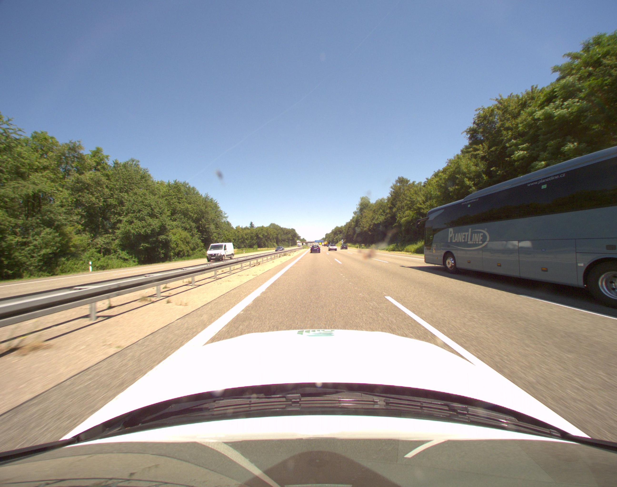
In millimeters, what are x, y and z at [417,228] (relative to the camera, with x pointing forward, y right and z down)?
(39831, 18046, -2375)

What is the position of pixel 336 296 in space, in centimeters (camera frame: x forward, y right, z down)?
(680, 69, 159)

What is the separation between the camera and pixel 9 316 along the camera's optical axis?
131 inches

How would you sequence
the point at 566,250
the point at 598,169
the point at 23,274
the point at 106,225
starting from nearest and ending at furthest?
the point at 598,169 → the point at 566,250 → the point at 23,274 → the point at 106,225

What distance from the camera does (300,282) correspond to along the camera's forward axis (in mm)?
9507

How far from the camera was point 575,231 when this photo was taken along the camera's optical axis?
5746 millimetres

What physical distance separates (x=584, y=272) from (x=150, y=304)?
1126 cm

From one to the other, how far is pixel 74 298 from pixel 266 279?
6825mm

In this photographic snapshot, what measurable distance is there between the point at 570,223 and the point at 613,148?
176 centimetres

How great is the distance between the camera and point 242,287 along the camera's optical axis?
875cm

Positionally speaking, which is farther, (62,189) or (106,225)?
(106,225)

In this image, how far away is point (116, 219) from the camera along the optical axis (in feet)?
115

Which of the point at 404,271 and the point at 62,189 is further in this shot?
the point at 62,189

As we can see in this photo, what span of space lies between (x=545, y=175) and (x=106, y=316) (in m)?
12.0

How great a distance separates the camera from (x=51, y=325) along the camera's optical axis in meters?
4.83

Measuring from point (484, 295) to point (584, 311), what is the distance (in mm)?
1921

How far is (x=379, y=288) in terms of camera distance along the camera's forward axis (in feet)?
26.0

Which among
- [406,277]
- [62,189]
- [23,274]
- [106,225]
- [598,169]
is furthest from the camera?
[106,225]

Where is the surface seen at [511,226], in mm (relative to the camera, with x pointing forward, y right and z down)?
(7584, 6532, -519)

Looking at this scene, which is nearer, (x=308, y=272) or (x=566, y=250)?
(x=566, y=250)

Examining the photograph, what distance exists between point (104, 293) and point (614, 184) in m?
11.3

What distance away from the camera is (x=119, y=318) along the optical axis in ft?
17.0

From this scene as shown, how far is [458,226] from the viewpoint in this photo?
410 inches
